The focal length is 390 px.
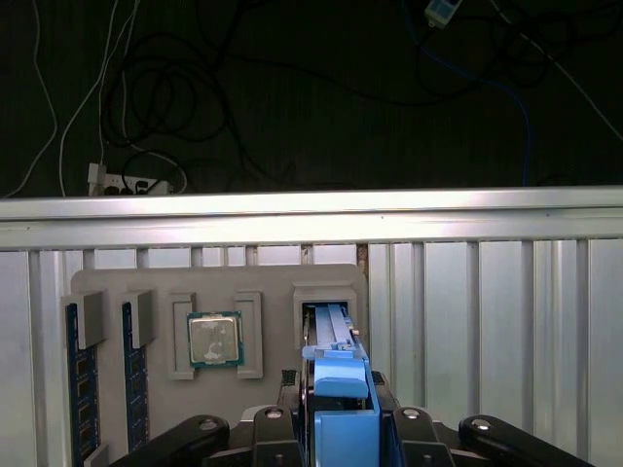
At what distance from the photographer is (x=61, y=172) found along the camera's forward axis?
43.74 inches

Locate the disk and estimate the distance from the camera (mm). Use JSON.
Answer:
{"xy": [339, 425], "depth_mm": 113}

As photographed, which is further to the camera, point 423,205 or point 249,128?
point 249,128

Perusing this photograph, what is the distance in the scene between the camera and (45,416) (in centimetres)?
28.0

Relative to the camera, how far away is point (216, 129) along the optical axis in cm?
109.7

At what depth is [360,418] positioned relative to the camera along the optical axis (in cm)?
11.3

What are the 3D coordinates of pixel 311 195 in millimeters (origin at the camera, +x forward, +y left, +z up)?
(276, 0, 31)

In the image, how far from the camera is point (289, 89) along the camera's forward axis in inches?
42.89

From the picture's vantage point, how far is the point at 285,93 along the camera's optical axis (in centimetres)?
109.0

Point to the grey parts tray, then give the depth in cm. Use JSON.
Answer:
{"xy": [263, 283], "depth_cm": 27.0}

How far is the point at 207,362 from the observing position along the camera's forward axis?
0.260 meters

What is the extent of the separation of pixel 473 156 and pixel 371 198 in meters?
0.947

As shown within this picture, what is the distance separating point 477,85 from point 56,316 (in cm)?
115.6

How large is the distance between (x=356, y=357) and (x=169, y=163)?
1.082 metres

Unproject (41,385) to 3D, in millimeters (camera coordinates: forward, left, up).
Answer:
(279, 198, -108)

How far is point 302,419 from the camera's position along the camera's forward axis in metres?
0.123

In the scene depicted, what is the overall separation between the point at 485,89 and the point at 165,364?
3.730 ft

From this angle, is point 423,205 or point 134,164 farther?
point 134,164

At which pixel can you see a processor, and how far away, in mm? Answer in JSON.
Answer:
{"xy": [215, 340], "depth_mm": 258}
